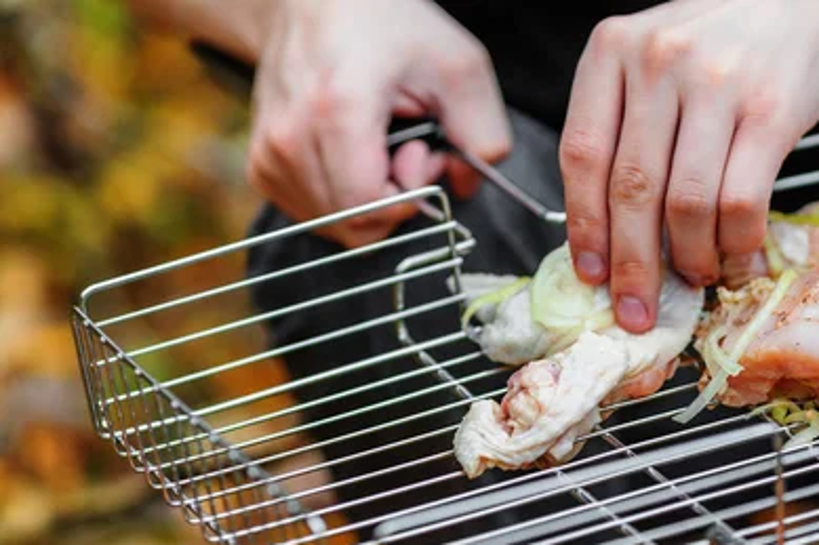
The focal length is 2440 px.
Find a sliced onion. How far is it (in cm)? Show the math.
Position in the image: (740, 348)
Opposite edges: (685, 421), (794, 272)
Size in the image = √((794 - 685)² + (421 - 272)²) = 185 px
Physical size ≈ 6.6 cm
Depth = focal length · physical size / size in the image = 2440 · 6.6 / 185 = 87.0 cm
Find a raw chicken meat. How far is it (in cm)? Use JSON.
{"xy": [815, 333], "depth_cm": 85.3}
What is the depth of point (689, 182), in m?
0.885
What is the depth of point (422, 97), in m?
1.019
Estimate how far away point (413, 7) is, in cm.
101.8
